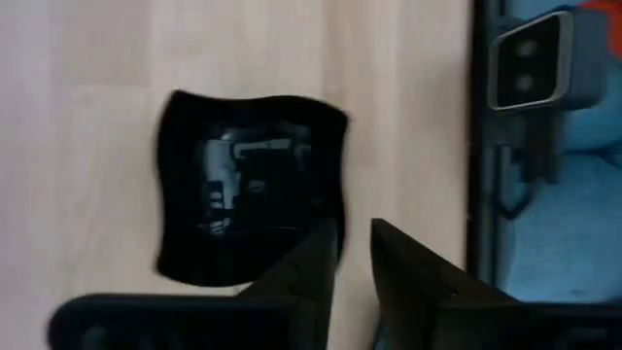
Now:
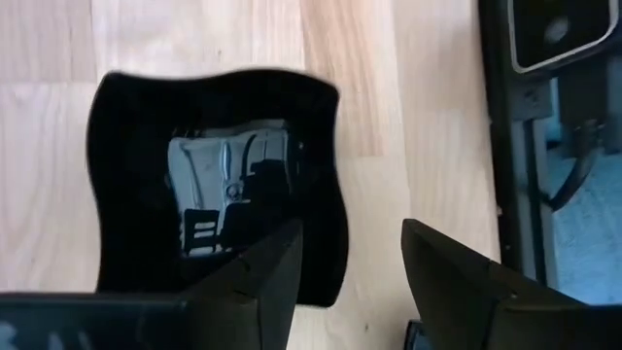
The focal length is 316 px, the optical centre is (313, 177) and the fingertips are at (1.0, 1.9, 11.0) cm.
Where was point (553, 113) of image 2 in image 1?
[516, 143]
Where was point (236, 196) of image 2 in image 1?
[259, 191]
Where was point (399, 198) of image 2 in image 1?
[388, 201]
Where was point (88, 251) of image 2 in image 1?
[146, 226]
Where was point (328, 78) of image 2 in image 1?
[340, 100]
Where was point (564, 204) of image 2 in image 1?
[516, 216]
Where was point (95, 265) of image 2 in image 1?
[150, 237]
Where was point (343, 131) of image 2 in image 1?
[348, 145]
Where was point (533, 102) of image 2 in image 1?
[504, 131]
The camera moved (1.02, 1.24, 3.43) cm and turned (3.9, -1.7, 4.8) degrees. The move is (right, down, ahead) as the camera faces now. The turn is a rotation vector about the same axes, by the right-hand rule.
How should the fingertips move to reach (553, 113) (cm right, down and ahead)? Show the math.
Same point in image 1: (516, 143)
Lens distortion: small
Without the rotation = (516, 143) rotated by (-3.9, 1.7, -4.8) degrees = (525, 147)
Shift in y = 147 - 113 = 34 px
Pixels from centre = 147 - 177 = -30 px
Depth = (focal length × move down - pixels from centre × move ahead) / shift = (316 × 1.24 - (-30) × 3.43) / 34 = (391.84 - (-102.9)) / 34 = 494.74 / 34 = 14.6 cm
Right of the camera = (x - centre x) × depth / focal length = (553 - 313) × 14.6 / 316 = 11.1 cm
Down from the camera = (y - centre y) × depth / focal length = (113 - 177) × 14.6 / 316 = -3.0 cm
From the fingertips = (right, down, depth) - fingertips = (11.1, -3.0, 14.6) - (1.0, 1.9, 11.0) = (10.1, -4.9, 3.6) cm
Between the fingers? no
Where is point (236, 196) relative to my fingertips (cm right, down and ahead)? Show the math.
Same point in image 1: (259, 191)
Lens distortion: small
Without the rotation = (259, 191) rotated by (-3.9, 1.7, -4.8) degrees = (271, 217)
Shift in x = 271 - 236 = 35 px
Pixels from centre = 271 - 313 = -42 px
Depth = (focal length × move right - pixels from centre × move ahead) / shift = (316 × 1.02 - (-42) × 3.43) / 35 = (322.32 - (-144.06)) / 35 = 466.38 / 35 = 13.3 cm
Right of the camera = (x - centre x) × depth / focal length = (236 - 313) × 13.3 / 316 = -3.2 cm
Down from the camera = (y - centre y) × depth / focal length = (196 - 177) × 13.3 / 316 = 0.8 cm
From the fingertips = (right, down, depth) - fingertips = (-3.2, 0.8, 13.3) - (1.0, 1.9, 11.0) = (-4.2, -1.1, 2.3) cm
Between the fingers? no
